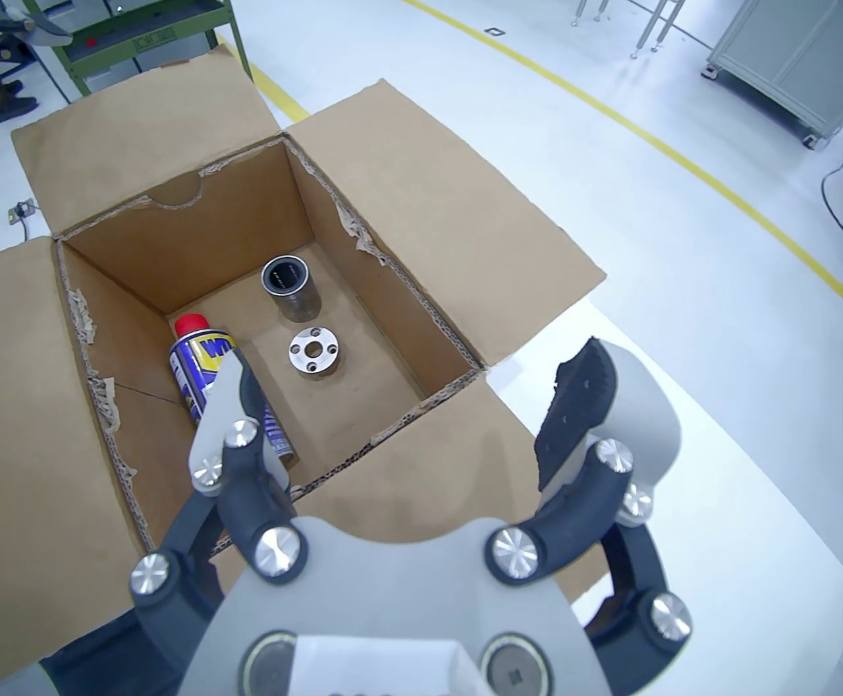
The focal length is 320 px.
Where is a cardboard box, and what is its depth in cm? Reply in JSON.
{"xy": [168, 184], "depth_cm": 28.6}
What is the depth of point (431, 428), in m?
0.20
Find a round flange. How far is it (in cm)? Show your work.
Pixel: (314, 348)
Endpoints: (288, 352), (339, 352)
Apparent size = 339 - 288 = 51 px
Real size ~ 5.8 cm
Distance from the camera = focal length * real size / apparent size = 320 * 5.8 / 51 = 36.4 cm
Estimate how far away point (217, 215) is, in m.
0.34
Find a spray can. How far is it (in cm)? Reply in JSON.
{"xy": [200, 347], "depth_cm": 31.4}
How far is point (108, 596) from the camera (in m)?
0.16
